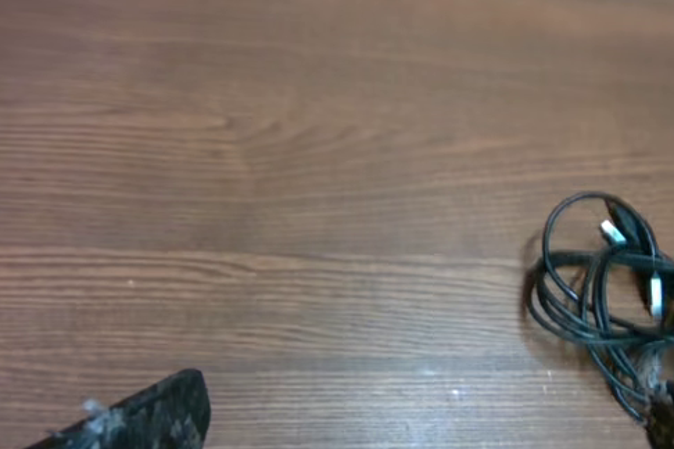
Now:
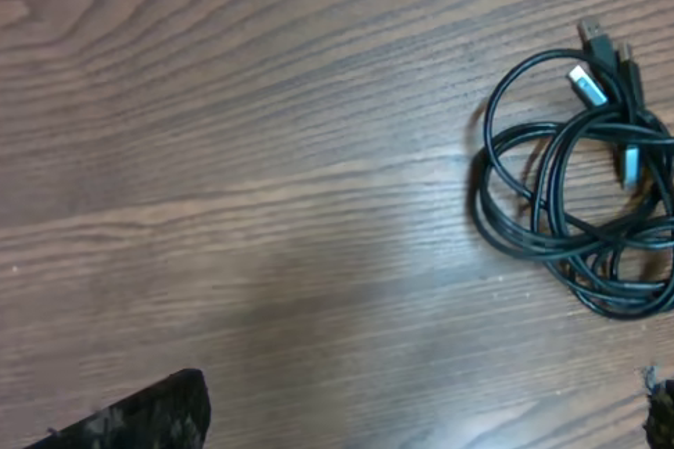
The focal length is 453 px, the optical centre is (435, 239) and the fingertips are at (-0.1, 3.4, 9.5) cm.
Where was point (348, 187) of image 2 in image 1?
[426, 274]
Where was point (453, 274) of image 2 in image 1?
[507, 361]
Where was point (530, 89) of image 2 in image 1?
[570, 232]
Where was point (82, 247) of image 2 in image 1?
[195, 276]
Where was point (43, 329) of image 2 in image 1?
[129, 337]
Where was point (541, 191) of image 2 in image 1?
[587, 295]
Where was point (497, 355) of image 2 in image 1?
[546, 448]
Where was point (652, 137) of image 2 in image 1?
[671, 265]
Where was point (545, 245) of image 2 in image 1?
[591, 333]
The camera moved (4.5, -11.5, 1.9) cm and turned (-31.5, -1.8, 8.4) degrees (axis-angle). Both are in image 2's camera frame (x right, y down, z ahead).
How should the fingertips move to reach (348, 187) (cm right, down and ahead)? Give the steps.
Same point in image 1: (426, 274)
Lens distortion: small
With the camera's turn undone = (426, 274) rotated by (31.5, 1.8, -8.4) degrees = (426, 8)
Disparity in y = 8 − 187 = -179 px
Pixels from centre = 8 − 239 = -231 px
Depth = (focal length × move down − pixels from centre × move ahead) ÷ disparity = (453 × (-11.5) − (-231) × 1.9) ÷ (-179) = (-5209.5 − (-438.9)) ÷ (-179) = -4770.6 ÷ (-179) = 26.7 cm
Right of the camera = (x − centre x) × depth ÷ focal length = (348 − 435) × 26.7 ÷ 453 = -5.1 cm
Down from the camera = (y − centre y) × depth ÷ focal length = (187 − 239) × 26.7 ÷ 453 = -3.1 cm
From the fingertips = (right, down, depth) − fingertips = (-5.1, -3.1, 26.7) − (-0.1, 3.4, 9.5) = (-5.0, -6.5, 17.2) cm
Would the fingertips close on that exact spot? no
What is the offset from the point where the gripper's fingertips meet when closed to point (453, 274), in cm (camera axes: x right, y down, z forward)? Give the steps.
Same point in image 1: (507, 361)
Lens distortion: small
With the camera's turn undone = (507, 361) rotated by (31.5, 1.8, -8.4) degrees = (522, 93)
Disparity in y = 93 − 274 = -181 px
Pixels from centre = 93 − 239 = -146 px
Depth = (focal length × move down − pixels from centre × move ahead) ÷ disparity = (453 × (-11.5) − (-146) × 1.9) ÷ (-181) = (-5209.5 − (-277.4)) ÷ (-181) = -4932.1 ÷ (-181) = 27.2 cm
Right of the camera = (x − centre x) × depth ÷ focal length = (453 − 435) × 27.2 ÷ 453 = 1.1 cm
Down from the camera = (y − centre y) × depth ÷ focal length = (274 − 239) × 27.2 ÷ 453 = 2.1 cm
From the fingertips = (right, down, depth) − fingertips = (1.1, 2.1, 27.2) − (-0.1, 3.4, 9.5) = (1.2, -1.3, 17.7) cm
Would the fingertips close on that exact spot? no
